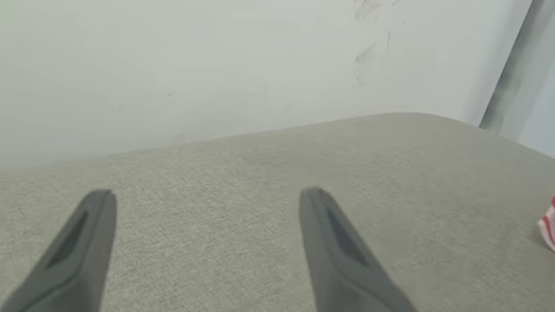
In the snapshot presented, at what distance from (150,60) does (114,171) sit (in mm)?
251

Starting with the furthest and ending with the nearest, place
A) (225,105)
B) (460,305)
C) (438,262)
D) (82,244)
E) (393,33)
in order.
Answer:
(393,33) > (225,105) > (438,262) > (460,305) > (82,244)

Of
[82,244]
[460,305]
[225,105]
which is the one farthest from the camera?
[225,105]

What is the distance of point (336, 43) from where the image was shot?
2.469 feet

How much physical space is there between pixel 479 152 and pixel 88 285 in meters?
0.51

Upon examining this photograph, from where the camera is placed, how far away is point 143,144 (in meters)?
0.61

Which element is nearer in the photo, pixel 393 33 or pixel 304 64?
pixel 304 64

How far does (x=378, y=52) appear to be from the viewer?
0.82m

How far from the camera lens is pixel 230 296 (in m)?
0.24

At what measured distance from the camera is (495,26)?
1014mm

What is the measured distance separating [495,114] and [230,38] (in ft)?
2.53

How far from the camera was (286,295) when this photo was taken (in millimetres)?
251

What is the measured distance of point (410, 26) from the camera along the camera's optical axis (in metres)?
0.84

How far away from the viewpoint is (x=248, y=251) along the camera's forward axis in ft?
0.92

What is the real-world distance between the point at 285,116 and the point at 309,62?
9.2 cm

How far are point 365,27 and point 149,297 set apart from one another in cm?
64.7

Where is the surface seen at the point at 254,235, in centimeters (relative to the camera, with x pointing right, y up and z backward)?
(-1.5, -5.1, -29.6)

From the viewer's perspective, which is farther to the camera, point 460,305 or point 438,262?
point 438,262

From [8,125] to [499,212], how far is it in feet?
1.61

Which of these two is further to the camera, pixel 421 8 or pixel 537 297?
pixel 421 8

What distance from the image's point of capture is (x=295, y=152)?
1.429 feet

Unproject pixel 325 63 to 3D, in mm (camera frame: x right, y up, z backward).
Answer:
(76, 148, -756)

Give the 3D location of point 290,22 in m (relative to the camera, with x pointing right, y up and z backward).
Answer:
(0.018, 0.191, -0.676)
